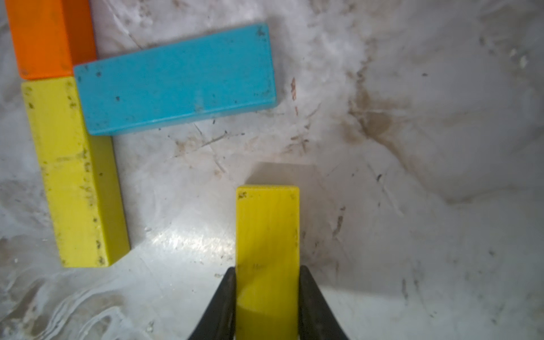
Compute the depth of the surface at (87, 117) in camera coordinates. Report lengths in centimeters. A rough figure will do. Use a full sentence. From the lens, the surface at (87, 117) is about 9 centimeters away.
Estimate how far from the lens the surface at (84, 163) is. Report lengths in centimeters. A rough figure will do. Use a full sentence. In this image, the depth of the surface at (84, 163) is roughly 9 centimeters.
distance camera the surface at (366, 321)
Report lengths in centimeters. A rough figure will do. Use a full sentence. From the viewpoint of this photo, the surface at (366, 321) is 11 centimeters away.
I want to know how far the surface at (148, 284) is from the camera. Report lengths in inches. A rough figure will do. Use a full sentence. Measured from the camera, the surface at (148, 284) is 5 inches away.
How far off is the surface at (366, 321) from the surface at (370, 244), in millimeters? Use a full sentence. The surface at (370, 244) and the surface at (366, 321) sit about 43 millimeters from each other.
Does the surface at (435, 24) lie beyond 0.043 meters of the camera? Yes
